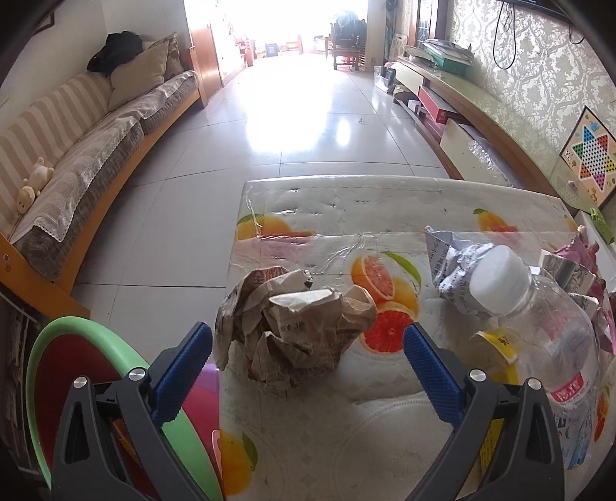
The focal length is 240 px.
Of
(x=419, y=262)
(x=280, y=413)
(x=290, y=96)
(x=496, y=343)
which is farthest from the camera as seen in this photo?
(x=290, y=96)

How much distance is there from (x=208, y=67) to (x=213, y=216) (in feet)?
5.785

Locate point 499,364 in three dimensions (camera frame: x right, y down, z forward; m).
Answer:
(0.095, 0.052, 0.080)

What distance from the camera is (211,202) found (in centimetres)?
84.3

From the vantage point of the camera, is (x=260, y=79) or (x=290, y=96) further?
(x=260, y=79)

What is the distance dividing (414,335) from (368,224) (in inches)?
4.56

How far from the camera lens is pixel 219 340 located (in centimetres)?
10.8

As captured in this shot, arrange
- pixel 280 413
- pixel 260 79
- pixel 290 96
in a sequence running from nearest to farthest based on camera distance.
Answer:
pixel 280 413 → pixel 290 96 → pixel 260 79

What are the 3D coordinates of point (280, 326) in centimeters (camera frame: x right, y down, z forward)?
(-1.0, 2.5, 8.6)

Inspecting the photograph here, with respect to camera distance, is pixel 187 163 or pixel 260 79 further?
pixel 260 79

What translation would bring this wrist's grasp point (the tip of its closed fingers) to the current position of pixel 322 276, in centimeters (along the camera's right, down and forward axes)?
(1.0, -2.3, 3.7)

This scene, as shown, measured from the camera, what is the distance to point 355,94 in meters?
1.516

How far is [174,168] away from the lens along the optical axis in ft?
3.324

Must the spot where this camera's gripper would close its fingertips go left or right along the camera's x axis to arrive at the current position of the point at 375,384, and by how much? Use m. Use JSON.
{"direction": "right", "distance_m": 0.041}

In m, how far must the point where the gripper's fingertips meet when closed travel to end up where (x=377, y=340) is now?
0.048

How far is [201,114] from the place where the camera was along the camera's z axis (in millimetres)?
1425

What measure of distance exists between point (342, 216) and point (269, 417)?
0.162m

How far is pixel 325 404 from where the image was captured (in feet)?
0.394

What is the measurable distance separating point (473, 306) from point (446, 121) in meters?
1.080

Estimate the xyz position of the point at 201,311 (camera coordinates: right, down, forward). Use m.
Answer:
(-0.299, 0.144, 0.604)

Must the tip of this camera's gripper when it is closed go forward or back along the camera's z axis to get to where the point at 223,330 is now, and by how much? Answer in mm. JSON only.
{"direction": "back", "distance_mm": 25}

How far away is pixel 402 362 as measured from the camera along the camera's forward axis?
0.131 metres

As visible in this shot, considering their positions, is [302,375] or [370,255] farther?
[370,255]

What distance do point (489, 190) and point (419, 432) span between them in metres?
0.277

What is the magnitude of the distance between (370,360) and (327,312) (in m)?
0.068

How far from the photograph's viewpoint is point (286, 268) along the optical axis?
172 millimetres

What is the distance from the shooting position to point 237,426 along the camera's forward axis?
11.2cm
